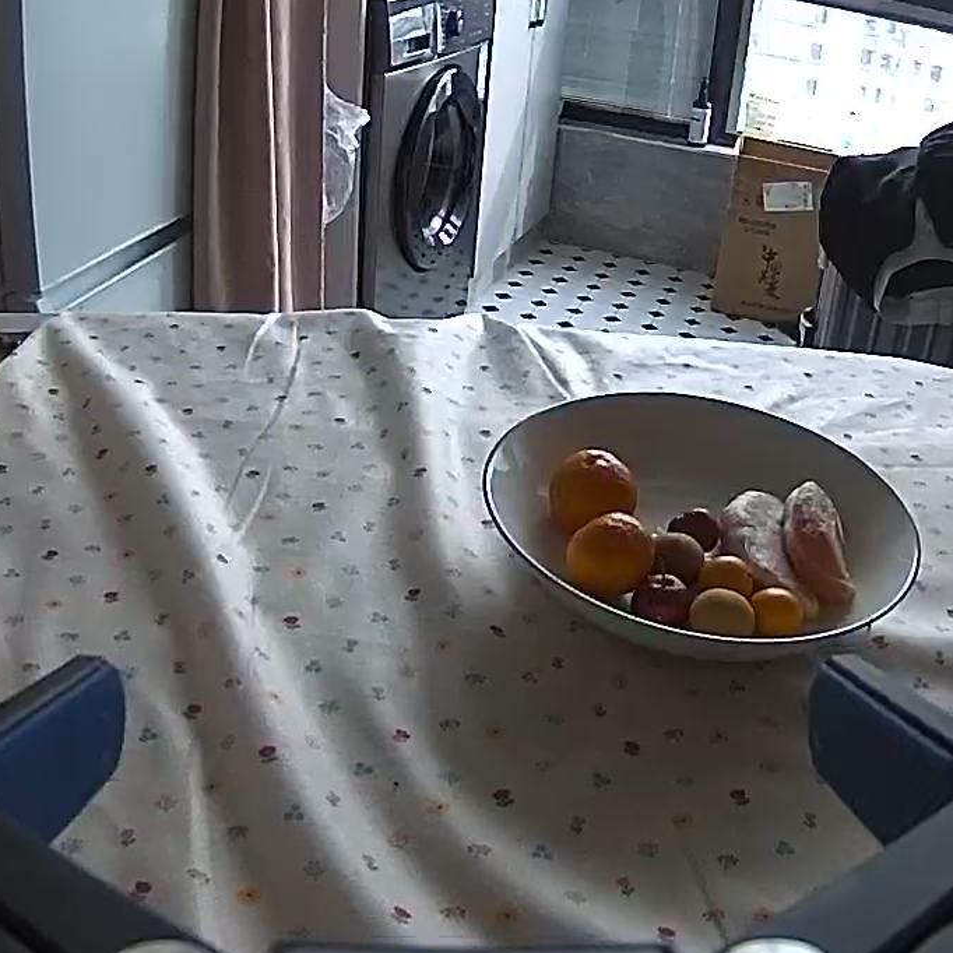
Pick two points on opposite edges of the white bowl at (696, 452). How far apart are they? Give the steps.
Actual span ~ 20.5 cm
Edges: (484, 489), (917, 568)
Apparent span = sqrt((917 - 484)**2 + (568 - 489)**2) = 440 px
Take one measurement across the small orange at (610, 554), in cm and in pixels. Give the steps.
Actual span ~ 3.7 cm
Edges: (579, 586), (640, 525)
Apparent span = sqrt((640 - 579)**2 + (586 - 525)**2) = 86 px
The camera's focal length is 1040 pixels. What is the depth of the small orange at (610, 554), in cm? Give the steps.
Depth = focal length * actual span / apparent span = 1040 * 3.7 / 86 = 44.7 cm
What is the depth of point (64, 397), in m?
0.58
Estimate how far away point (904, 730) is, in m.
0.11
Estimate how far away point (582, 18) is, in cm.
295.3
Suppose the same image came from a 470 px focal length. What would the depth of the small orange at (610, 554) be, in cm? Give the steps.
Depth = focal length * actual span / apparent span = 470 * 3.7 / 86 = 20.2 cm
